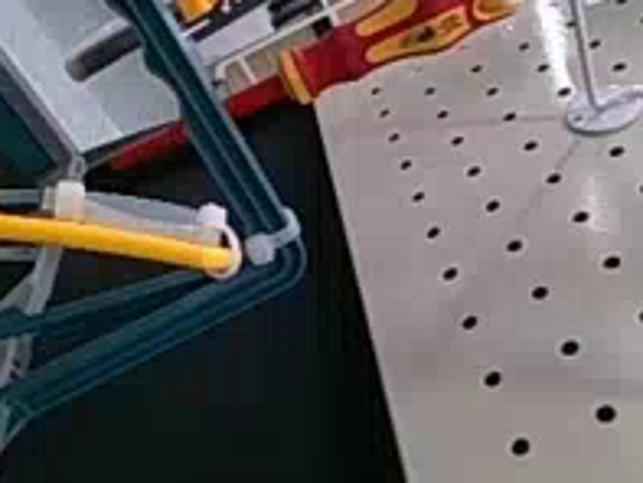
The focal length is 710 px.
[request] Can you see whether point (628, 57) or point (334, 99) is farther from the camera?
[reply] point (334, 99)
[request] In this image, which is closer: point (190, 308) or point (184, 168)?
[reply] point (190, 308)
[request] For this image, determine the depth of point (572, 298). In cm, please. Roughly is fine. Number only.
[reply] 26
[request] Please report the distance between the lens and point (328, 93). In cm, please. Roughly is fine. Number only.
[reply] 46
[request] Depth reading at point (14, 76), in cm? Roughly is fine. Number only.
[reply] 33
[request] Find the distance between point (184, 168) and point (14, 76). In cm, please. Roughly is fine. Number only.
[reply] 18
